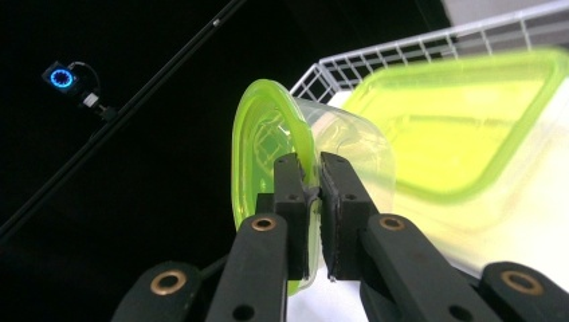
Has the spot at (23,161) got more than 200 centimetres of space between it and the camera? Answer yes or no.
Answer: No.
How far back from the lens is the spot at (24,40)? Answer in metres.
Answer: Approximately 0.889 metres.
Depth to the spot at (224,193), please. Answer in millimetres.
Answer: Approximately 1283 millimetres.
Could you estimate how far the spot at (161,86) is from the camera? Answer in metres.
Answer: Approximately 1.069 metres.
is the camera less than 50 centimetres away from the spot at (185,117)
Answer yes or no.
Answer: No.
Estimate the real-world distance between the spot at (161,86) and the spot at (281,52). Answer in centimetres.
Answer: Approximately 52.1 centimetres.
